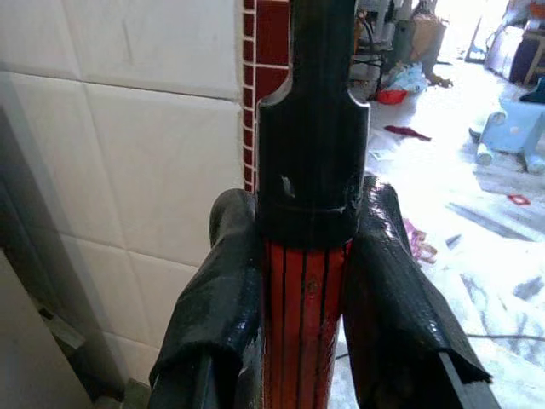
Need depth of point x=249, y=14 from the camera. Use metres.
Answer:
The range from the camera to point x=249, y=14 is 0.265 m.
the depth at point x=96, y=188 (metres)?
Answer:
The distance between the lens and point x=96, y=188 is 0.440 m.
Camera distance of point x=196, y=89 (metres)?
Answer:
Point x=196, y=89 lies at roughly 0.317 m from the camera.
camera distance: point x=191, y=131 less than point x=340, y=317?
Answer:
no
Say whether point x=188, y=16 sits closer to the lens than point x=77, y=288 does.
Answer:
yes
